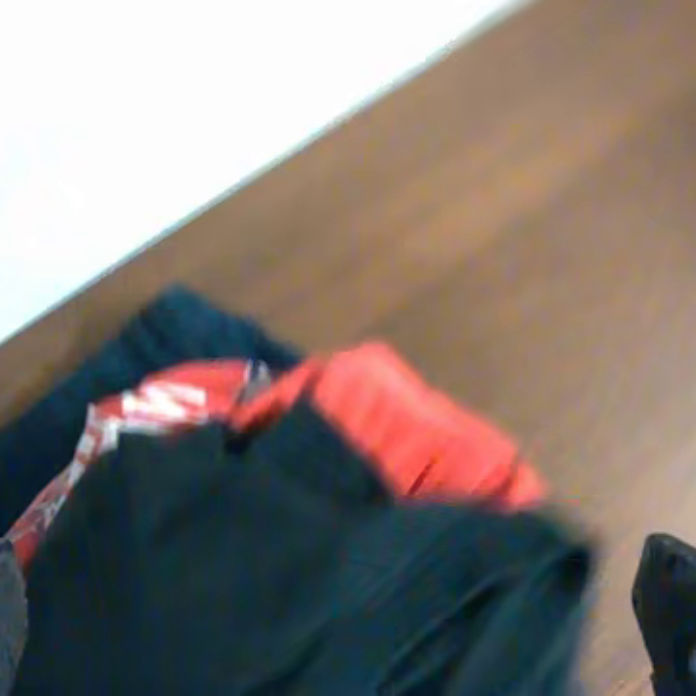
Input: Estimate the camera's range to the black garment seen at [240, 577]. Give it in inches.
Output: 7.9 inches
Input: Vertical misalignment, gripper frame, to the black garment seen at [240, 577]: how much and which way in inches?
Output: down 3.2 inches
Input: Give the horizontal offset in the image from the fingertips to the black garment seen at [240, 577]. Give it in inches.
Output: left 1.2 inches
